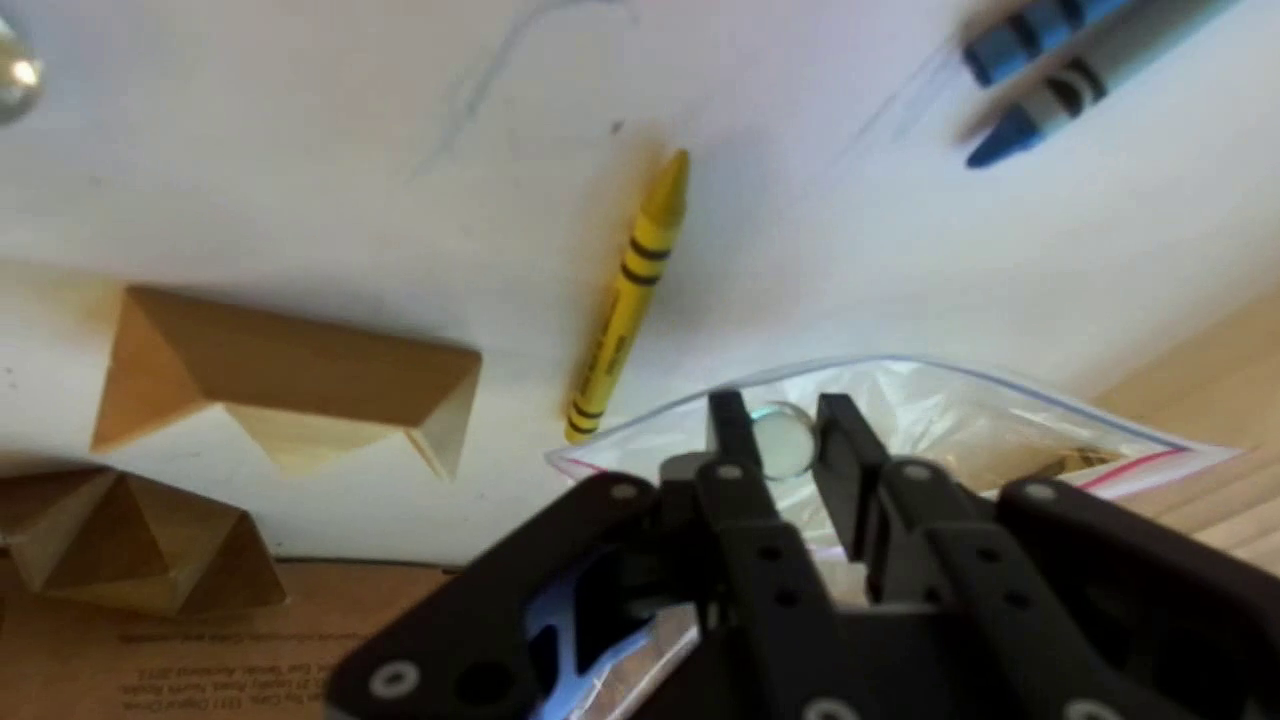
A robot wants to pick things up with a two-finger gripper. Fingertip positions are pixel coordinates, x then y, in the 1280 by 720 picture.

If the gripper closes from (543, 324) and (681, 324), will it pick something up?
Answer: Yes

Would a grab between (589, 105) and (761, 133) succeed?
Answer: No

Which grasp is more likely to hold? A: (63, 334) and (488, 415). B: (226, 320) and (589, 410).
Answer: A

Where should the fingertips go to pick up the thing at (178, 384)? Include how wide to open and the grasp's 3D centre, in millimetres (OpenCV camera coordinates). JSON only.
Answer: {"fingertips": [[69, 290], [491, 423]], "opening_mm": 81, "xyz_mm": [-63, 1, 142]}

